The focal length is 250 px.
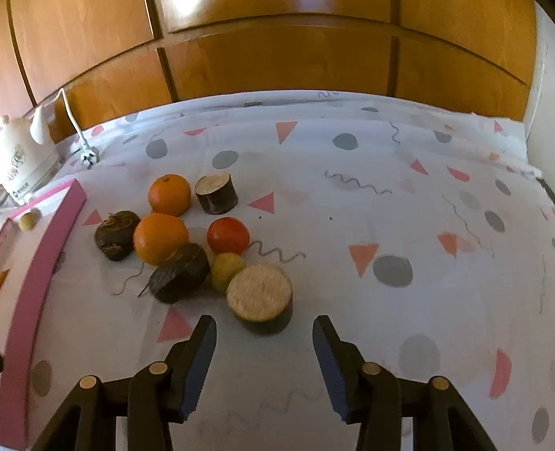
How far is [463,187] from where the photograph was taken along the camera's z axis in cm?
22.4

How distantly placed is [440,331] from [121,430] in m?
0.205

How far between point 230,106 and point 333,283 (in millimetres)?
348

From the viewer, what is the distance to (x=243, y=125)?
0.886 ft

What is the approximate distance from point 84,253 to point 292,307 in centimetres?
19.6

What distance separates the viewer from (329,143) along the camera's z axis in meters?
0.271

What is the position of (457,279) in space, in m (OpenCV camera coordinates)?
(0.137, 0.036, 0.146)

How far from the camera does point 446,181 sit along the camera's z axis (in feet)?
0.754

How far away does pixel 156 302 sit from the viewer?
14.6 cm

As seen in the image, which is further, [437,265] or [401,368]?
[437,265]

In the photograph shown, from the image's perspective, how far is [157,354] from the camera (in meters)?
0.121

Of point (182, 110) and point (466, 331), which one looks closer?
point (466, 331)

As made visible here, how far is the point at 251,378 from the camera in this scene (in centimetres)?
11.3

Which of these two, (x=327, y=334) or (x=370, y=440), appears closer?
(x=370, y=440)

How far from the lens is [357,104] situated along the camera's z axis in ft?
1.161

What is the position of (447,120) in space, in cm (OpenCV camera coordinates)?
(30.3, -19.7, 33.4)

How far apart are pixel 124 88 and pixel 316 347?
0.512 metres
